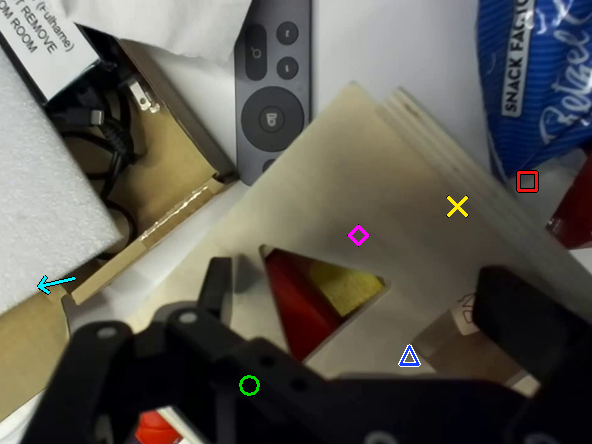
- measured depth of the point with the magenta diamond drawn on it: 15.3 centimeters
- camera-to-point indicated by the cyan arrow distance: 24.7 centimeters
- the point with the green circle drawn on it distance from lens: 8.5 centimeters
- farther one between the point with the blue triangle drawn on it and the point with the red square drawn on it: the point with the red square drawn on it
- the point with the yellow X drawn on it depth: 14.5 centimeters
